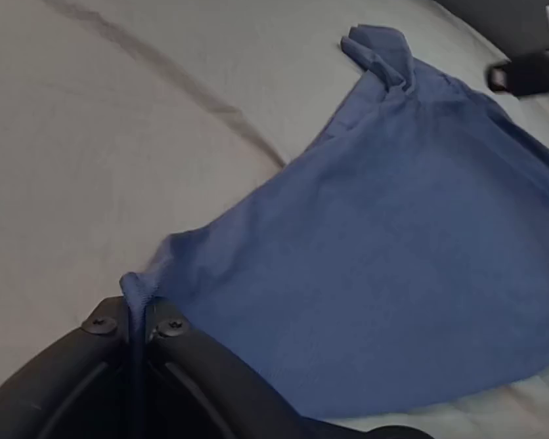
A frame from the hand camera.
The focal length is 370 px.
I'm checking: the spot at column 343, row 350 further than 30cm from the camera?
No.
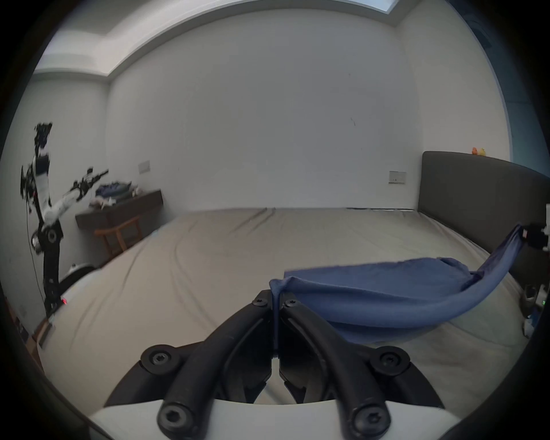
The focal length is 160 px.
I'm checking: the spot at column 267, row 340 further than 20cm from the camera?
No.
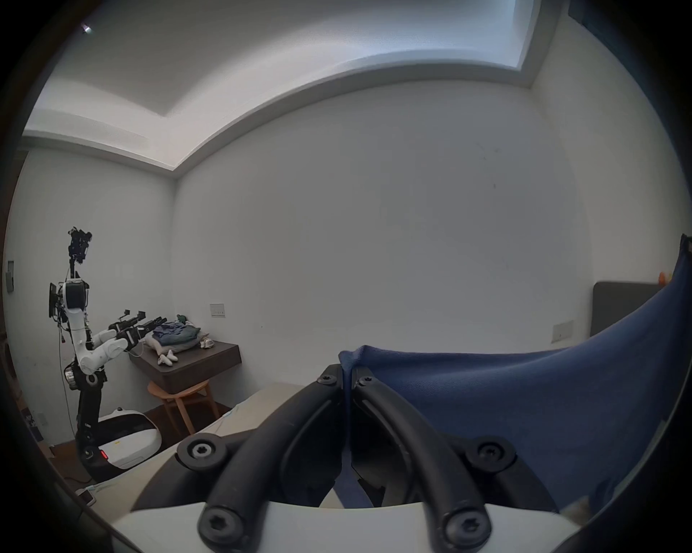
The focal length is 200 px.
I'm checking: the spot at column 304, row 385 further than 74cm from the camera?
Yes.
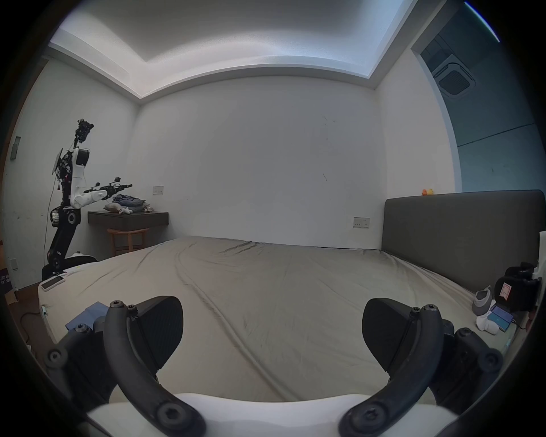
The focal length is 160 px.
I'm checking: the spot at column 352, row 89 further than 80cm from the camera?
Yes.
